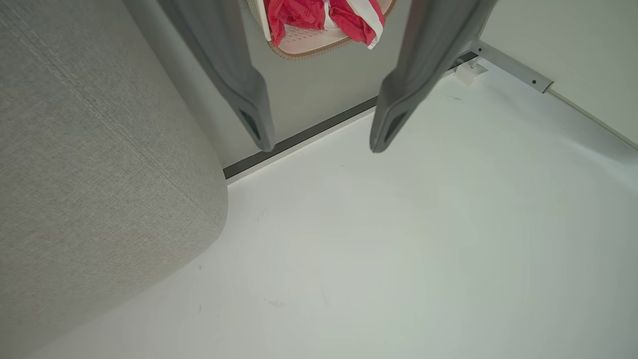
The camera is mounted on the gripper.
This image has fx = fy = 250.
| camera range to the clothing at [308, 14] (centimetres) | 40 |
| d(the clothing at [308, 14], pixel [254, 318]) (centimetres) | 64 |
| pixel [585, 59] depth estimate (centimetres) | 66 |
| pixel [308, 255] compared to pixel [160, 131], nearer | pixel [160, 131] |
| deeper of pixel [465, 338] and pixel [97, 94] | pixel [465, 338] |
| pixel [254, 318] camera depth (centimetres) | 55 |
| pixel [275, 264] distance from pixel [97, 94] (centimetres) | 54 |
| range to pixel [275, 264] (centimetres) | 61 |
